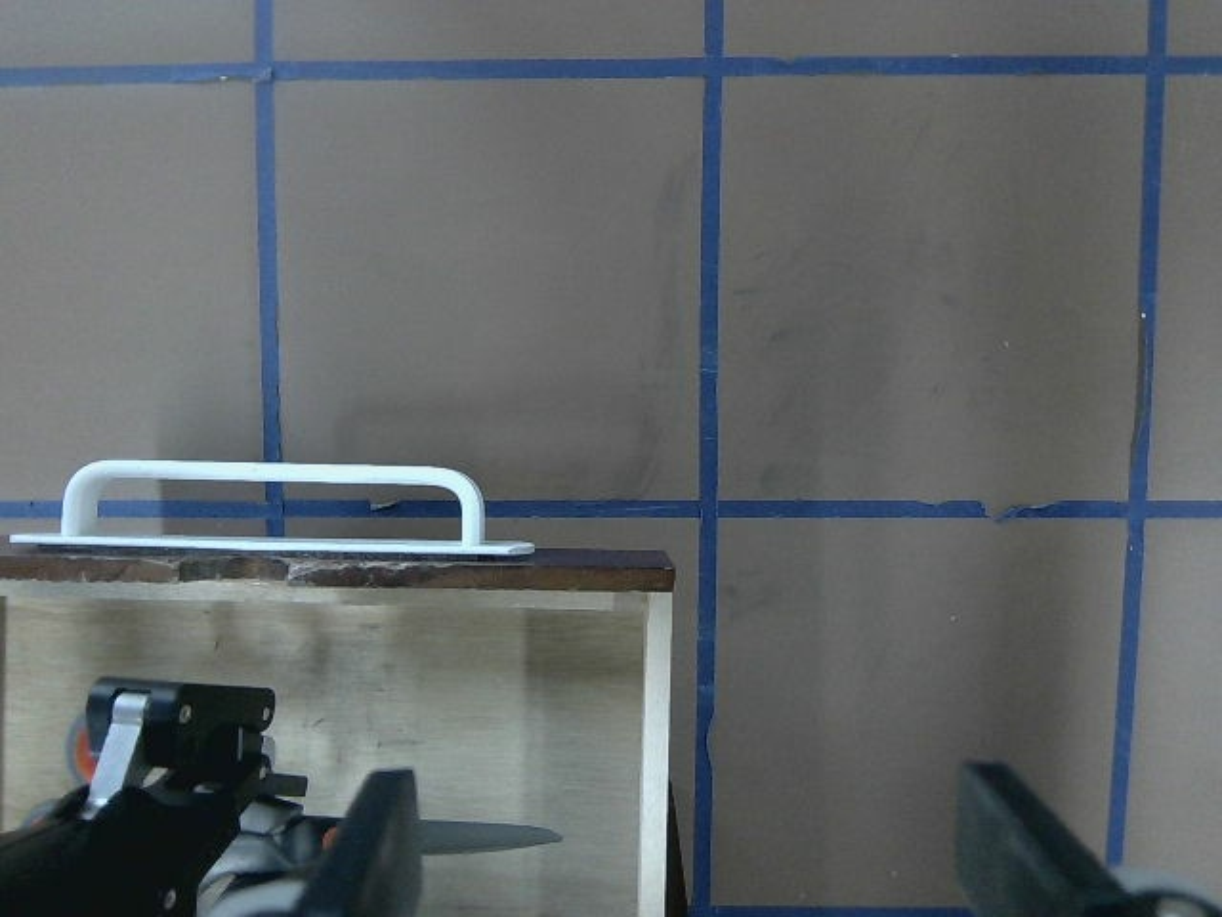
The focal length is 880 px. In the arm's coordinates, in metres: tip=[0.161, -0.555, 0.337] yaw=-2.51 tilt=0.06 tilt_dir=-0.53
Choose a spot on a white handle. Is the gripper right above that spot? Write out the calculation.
White handle: at (83, 491)
Spot straight below the gripper: (660, 599)
Gap right in the picture ≈ -0.229 m
Gap up in the picture ≈ 0.044 m
Picture right, in the arm's axes = (cos(yaw), sin(yaw)) = (cos(-2.51), sin(-2.51)) = (-0.807, -0.590)
Picture up, in the arm's axes = (-sin(yaw), cos(yaw)) = (0.590, -0.807)
Move = gap right × picture right + gap up × picture up = -0.229 × (-0.807, -0.590) + 0.044 × (0.590, -0.807) = (0.211, 0.100) m
Target = tip + move = (0.161, -0.555) + (0.211, 0.100) = (0.372, -0.455) m
Length of the move = √(0.211² + 0.100²) = 0.233 m
Lined up (within 0.02 m)? 0.233 ≥ 0.02, so no
